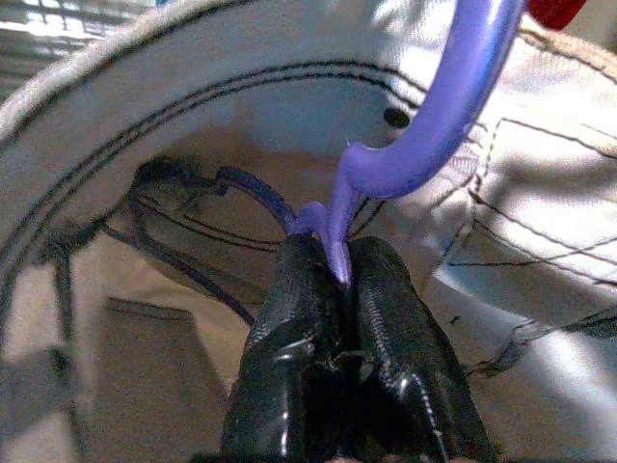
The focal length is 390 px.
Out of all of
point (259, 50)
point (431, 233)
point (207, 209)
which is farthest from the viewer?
point (207, 209)

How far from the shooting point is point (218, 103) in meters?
0.102

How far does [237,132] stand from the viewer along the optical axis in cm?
11.4

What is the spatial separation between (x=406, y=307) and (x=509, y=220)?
4.6 cm

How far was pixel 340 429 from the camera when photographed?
0.061 m

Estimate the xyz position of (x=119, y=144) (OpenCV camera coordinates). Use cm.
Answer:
(-4.7, -1.9, 9.5)

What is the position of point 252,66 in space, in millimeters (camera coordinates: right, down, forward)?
(-14, -38, 94)

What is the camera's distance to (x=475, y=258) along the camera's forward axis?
11.1 centimetres

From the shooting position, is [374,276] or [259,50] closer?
[374,276]

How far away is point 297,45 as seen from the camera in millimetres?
91

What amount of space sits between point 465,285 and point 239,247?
9.1 cm

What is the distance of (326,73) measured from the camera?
9.9 cm

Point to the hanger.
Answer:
(424, 145)

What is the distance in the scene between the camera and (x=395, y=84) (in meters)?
0.096

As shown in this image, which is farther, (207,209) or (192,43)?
(207,209)

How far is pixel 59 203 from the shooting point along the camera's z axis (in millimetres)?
97
